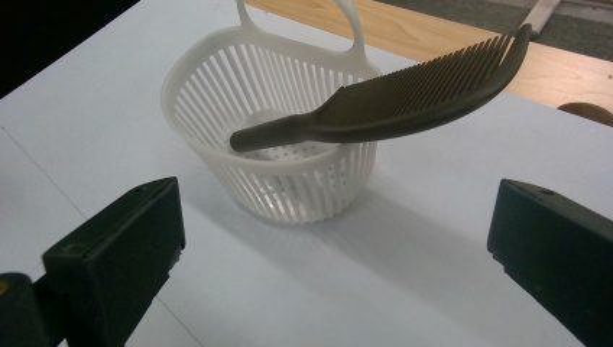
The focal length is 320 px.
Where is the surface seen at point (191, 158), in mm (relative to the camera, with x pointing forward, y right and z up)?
(287, -105, 13)

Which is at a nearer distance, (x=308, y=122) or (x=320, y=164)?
(x=320, y=164)

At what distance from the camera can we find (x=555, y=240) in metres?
0.07

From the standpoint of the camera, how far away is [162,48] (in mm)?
381

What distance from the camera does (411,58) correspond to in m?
0.34

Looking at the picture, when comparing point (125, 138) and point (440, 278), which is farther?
point (125, 138)

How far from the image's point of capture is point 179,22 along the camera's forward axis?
405 mm

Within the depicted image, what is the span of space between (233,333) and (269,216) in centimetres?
8.0

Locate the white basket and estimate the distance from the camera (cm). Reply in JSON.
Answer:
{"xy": [217, 93], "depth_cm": 24.5}

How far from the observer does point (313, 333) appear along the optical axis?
0.20 metres

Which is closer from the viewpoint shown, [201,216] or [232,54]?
[232,54]

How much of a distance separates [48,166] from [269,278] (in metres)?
0.26

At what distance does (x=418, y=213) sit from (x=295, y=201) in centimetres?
9.4

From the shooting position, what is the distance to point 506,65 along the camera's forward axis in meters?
0.10

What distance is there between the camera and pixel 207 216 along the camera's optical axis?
253mm

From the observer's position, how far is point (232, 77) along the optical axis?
0.25m

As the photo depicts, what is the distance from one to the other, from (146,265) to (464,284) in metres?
0.19

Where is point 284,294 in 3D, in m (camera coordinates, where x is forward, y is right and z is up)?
(0.213, -0.015, -0.082)
